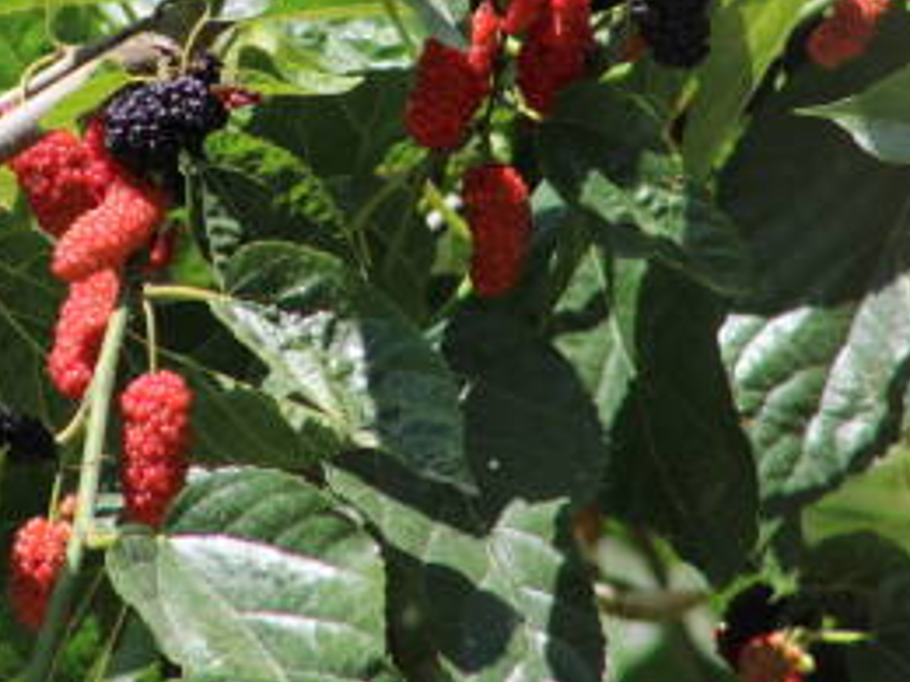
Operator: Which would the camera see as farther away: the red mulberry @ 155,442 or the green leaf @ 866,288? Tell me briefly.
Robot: The green leaf is farther.
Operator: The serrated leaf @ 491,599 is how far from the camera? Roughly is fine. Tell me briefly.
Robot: Around 570 millimeters.
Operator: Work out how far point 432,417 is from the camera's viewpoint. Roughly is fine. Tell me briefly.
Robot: I'd estimate 545 millimeters.
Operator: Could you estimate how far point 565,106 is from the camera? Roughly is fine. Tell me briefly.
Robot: Somewhere near 602 millimeters.
